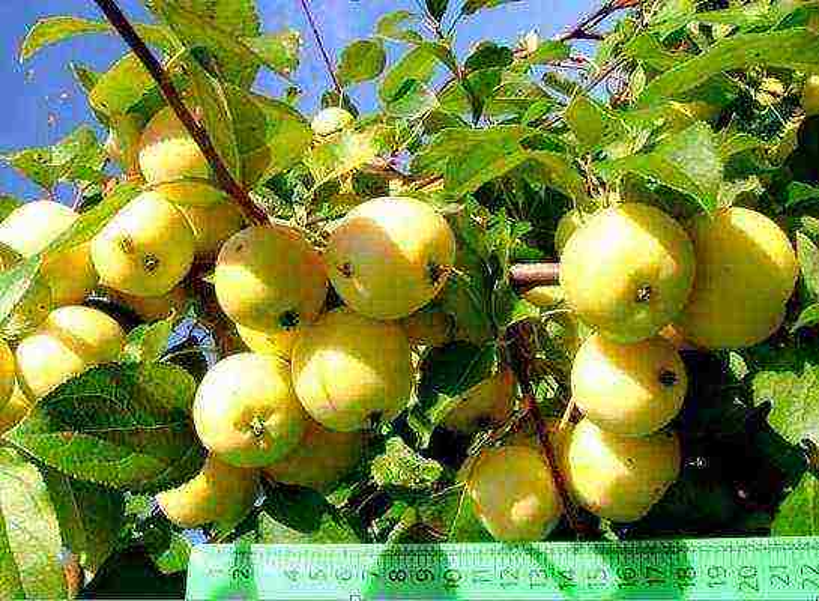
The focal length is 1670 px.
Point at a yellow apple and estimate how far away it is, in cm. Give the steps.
Location: (628, 271)
Opposite edges: (595, 326), (661, 212)
Size in the image = √((661 - 595)² + (326 - 212)²) = 132 px
Real size ≈ 4.5 cm
Distance from the camera = focal length · real size / size in the image = 1670 · 4.5 / 132 = 56.9 cm
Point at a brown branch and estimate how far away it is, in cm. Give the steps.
Location: (537, 416)
Opposite edges: (513, 326), (579, 535)
Size in the image = √((579 - 513)² + (535 - 326)²) = 219 px
Real size ≈ 8.2 cm
Distance from the camera = focal length · real size / size in the image = 1670 · 8.2 / 219 = 62.5 cm
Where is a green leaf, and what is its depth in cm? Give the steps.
Location: (117, 427)
Opposite edges: (6, 434), (191, 425)
Size in the image = √((191 - 6)² + (434 - 425)²) = 185 px
Real size ≈ 6.8 cm
Distance from the camera = focal length · real size / size in the image = 1670 · 6.8 / 185 = 61.4 cm
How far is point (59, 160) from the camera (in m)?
0.73
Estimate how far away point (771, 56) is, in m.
0.59
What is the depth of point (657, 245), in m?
0.56
